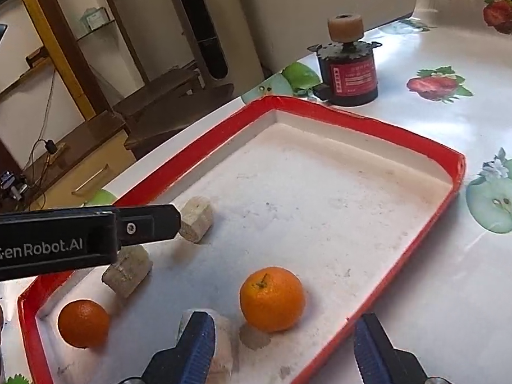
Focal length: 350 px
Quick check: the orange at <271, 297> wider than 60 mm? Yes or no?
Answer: no
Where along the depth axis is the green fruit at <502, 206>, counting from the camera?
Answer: The distance between the lens and the green fruit at <502, 206> is 205 mm.
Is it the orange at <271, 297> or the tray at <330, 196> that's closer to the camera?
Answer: Comparing how far the orange at <271, 297> and the tray at <330, 196> are from the camera, the nearer is the orange.
